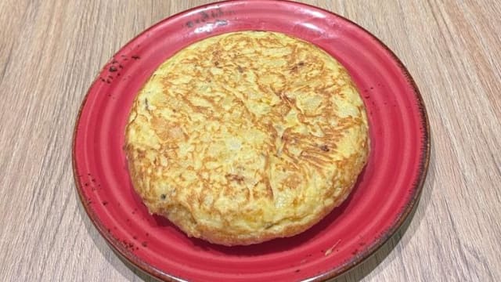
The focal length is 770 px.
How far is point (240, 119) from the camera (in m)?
0.601
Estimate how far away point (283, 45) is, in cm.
65.3
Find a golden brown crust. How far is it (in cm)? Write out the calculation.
Pixel: (247, 137)
Endpoints: (127, 158), (365, 116)
Size in pixels = √((365 − 127)² + (158 − 116)²) = 242 px
True size ≈ 18.5 cm
Distance = focal length × true size / size in pixels = 770 × 18.5 / 242 = 58.9 cm
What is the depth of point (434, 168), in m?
0.644
